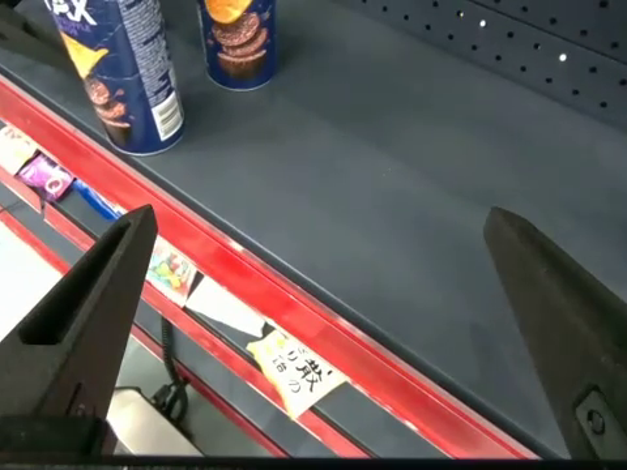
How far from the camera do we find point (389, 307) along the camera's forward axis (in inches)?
10.91

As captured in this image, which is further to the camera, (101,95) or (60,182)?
(60,182)

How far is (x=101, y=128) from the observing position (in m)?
0.34

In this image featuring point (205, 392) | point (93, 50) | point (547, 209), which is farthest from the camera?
point (205, 392)

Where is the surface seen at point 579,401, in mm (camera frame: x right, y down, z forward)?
(52, 33, 87)

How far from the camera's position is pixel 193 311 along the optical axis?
69.3 cm

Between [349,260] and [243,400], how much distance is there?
830 millimetres

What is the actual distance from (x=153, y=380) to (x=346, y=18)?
99.7 centimetres

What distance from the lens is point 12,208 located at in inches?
47.71

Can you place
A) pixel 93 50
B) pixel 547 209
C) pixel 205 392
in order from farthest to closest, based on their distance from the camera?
pixel 205 392, pixel 547 209, pixel 93 50

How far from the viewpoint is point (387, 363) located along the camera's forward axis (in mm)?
266

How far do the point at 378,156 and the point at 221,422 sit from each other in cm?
93.0

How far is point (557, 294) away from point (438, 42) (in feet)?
1.31

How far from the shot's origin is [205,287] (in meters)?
0.69

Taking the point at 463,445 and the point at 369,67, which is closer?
the point at 463,445

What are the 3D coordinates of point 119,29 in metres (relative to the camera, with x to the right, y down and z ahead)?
(-0.110, -0.117, 0.235)

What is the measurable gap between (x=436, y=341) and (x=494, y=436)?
0.06m

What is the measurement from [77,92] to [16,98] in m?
0.06

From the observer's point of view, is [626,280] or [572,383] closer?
[572,383]

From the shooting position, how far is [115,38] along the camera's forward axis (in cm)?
23.9

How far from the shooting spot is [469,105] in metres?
0.39

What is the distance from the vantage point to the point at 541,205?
33.6cm

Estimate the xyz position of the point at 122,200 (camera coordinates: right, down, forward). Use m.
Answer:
(-0.156, -0.028, 0.337)
